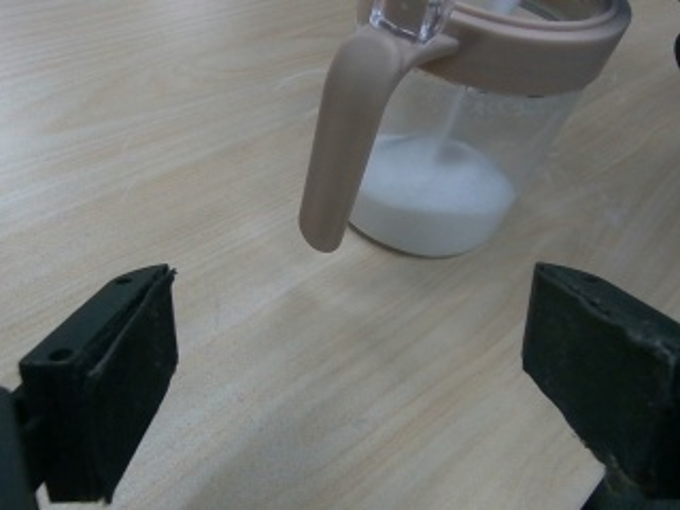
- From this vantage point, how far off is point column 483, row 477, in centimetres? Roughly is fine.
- 14 cm from the camera.
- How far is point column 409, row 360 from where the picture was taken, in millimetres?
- Around 163 mm.
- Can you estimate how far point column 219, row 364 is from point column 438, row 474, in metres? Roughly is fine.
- Best guess: 0.08 m.
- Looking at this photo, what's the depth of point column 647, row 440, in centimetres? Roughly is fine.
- Depth: 7 cm.
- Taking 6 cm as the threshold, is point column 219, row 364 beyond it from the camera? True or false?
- True
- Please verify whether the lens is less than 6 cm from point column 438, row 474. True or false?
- False
